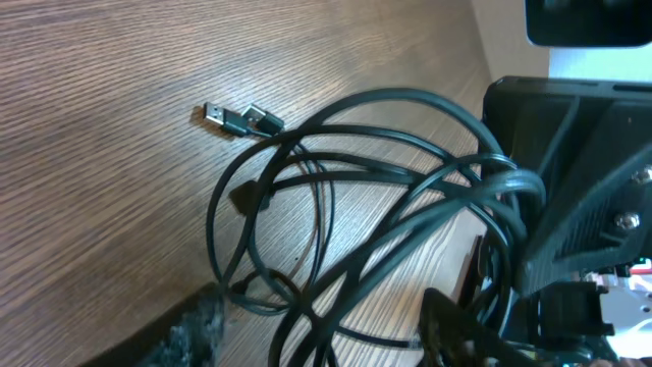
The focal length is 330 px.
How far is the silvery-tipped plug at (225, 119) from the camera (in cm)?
20.9
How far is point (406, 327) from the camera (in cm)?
36.1
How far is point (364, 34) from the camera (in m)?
0.363
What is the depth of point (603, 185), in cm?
10.6
